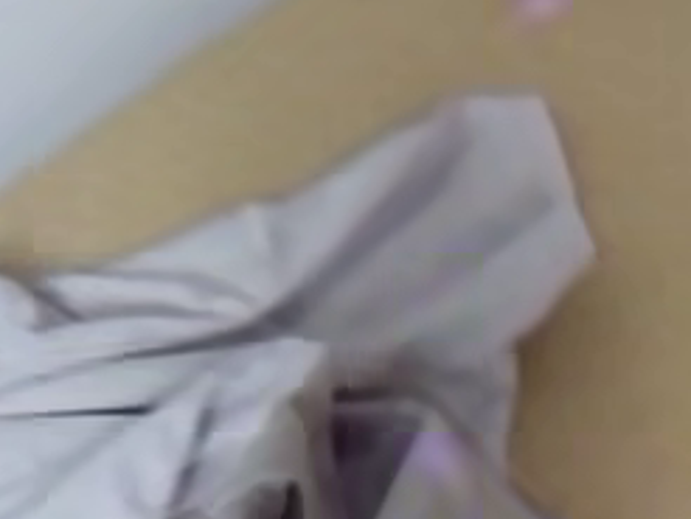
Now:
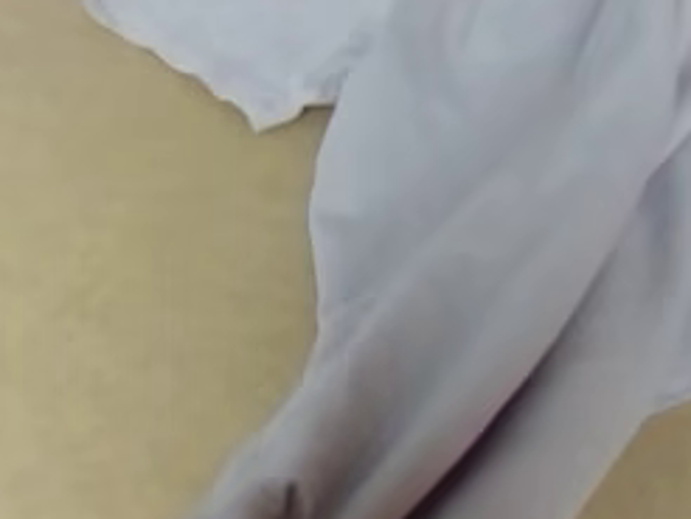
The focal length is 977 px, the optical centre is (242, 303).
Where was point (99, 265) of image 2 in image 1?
out of view
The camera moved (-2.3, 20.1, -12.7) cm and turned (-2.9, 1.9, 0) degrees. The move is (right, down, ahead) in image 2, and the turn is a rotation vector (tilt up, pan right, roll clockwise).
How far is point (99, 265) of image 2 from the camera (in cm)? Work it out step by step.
Match in image 1: out of view, so can't triangulate
Depth by eye ≈ 41.0 cm
